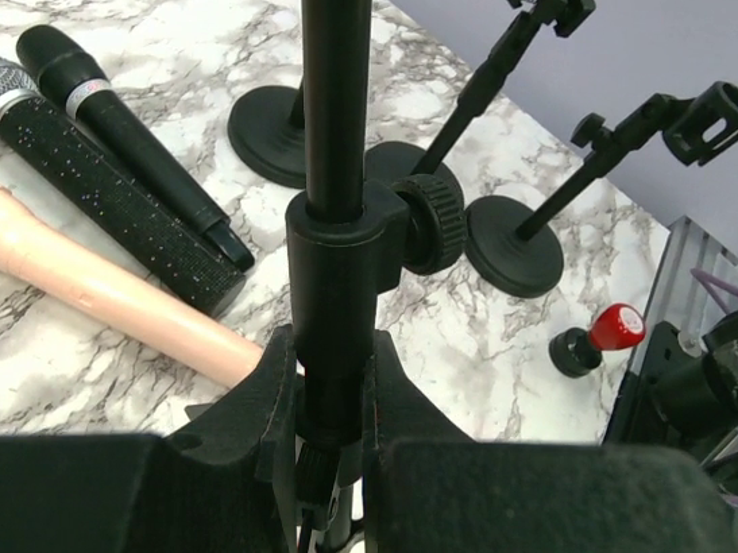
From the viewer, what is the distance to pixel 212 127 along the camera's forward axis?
44.7 centimetres

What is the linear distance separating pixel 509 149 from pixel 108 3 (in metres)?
0.436

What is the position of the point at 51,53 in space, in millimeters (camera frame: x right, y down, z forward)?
(-226, -159, 370)

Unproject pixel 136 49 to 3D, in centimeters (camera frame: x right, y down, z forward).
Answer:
(-20.5, -20.1, 46.0)

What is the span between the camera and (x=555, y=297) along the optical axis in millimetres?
510

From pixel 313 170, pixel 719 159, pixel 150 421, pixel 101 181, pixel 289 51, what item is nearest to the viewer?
pixel 313 170

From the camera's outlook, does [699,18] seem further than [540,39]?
No

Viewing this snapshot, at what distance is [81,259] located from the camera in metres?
0.305

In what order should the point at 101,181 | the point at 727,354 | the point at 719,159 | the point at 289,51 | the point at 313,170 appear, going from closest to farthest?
the point at 313,170 < the point at 101,181 < the point at 727,354 < the point at 289,51 < the point at 719,159

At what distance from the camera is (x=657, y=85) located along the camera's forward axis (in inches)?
23.69

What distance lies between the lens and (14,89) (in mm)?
337

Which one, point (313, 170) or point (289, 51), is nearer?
point (313, 170)

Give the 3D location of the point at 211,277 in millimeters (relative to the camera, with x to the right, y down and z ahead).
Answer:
(-100, 0, 335)

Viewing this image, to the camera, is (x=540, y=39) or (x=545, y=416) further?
(x=540, y=39)

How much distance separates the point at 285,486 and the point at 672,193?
2.348 feet

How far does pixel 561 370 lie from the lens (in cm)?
45.9

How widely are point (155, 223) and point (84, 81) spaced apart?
128 mm

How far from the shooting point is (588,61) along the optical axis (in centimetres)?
62.4

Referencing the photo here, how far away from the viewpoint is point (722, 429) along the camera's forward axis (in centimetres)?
44.2

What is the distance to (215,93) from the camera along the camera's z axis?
470 mm

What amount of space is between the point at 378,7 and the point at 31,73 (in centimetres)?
43.3

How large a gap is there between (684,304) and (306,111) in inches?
24.61

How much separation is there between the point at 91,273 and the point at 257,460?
28.3 centimetres
